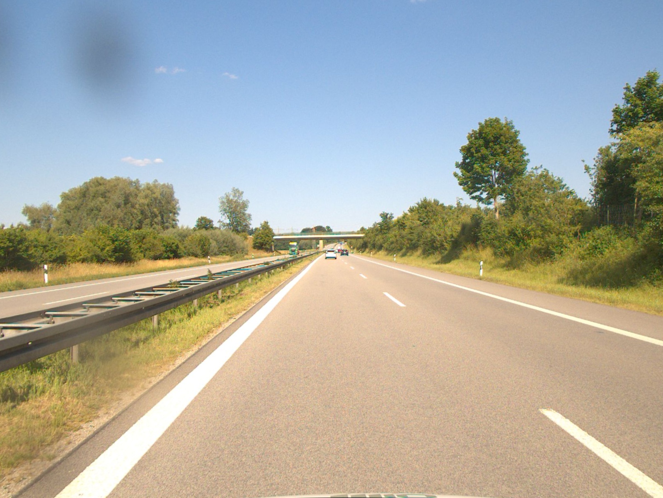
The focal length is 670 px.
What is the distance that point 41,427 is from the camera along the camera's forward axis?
554 cm

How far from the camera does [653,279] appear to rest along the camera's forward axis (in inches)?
978

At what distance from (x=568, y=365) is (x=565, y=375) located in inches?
32.5

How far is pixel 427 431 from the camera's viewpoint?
18.6ft

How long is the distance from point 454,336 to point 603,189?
96.5 ft

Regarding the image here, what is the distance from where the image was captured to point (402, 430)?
579 centimetres

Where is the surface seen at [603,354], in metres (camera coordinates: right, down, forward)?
(4.05, 1.50, 9.89)

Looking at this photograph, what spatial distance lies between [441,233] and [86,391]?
70.7 m

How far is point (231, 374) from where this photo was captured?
325 inches

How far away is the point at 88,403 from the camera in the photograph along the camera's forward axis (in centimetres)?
658

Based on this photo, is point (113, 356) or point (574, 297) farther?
point (574, 297)

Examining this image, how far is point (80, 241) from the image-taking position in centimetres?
6775

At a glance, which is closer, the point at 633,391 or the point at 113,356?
the point at 633,391

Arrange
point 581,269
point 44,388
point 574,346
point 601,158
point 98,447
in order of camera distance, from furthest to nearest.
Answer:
point 601,158 → point 581,269 → point 574,346 → point 44,388 → point 98,447

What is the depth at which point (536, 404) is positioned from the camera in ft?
21.9

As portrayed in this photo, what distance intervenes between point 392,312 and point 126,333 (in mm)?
7079

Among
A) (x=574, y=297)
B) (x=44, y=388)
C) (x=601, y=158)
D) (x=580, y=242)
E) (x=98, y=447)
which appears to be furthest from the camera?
(x=601, y=158)

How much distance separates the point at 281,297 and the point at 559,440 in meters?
15.7

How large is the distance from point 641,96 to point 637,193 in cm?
1129

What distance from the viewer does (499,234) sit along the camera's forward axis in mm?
51500

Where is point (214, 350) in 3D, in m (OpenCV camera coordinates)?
(-1.77, 1.45, 10.17)

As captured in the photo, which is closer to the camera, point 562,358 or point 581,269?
point 562,358

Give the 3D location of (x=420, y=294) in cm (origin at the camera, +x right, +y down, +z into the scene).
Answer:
(307, 150, 2302)
